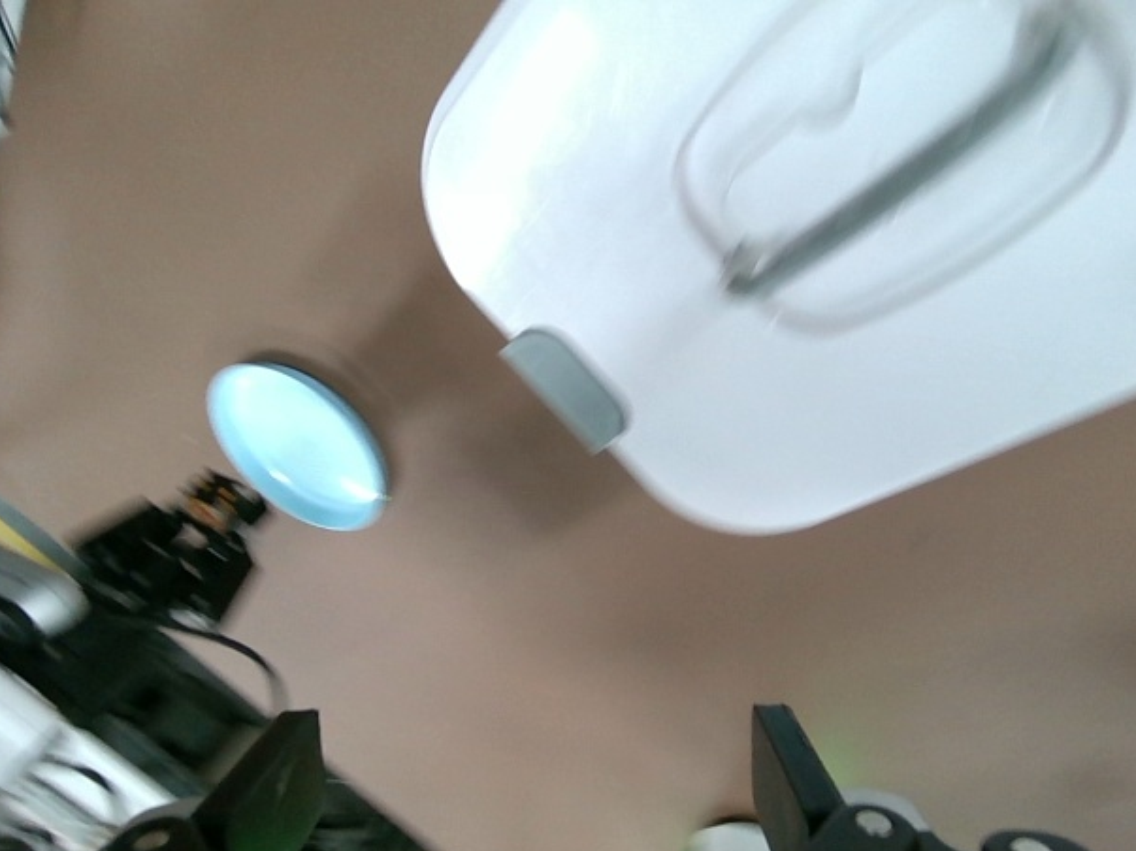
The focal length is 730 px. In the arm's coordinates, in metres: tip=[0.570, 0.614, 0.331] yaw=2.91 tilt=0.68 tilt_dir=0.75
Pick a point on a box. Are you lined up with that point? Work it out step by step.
Box: at (827, 245)
Spot straight below the gripper: (732, 352)
Error right in the picture ≈ 0.028 m
Error up in the picture ≈ 0.049 m
Picture right, in the arm's axes = (cos(yaw), sin(yaw)) = (cos(2.91), sin(2.91)) = (-0.973, 0.230)
Picture up, in the arm's axes = (-sin(yaw), cos(yaw)) = (-0.230, -0.973)
Move = error right × picture right + error up × picture up = 0.028 × (-0.973, 0.230) + 0.049 × (-0.230, -0.973) = (-0.039, -0.041) m
New position = tip + move = (0.570, 0.614) + (-0.039, -0.041) = (0.531, 0.573) m
Length of the move = √((-0.039)² + (-0.041)²) = 0.057 m
Lined up (within 0.02 m)? 0.057 ≥ 0.02, so no
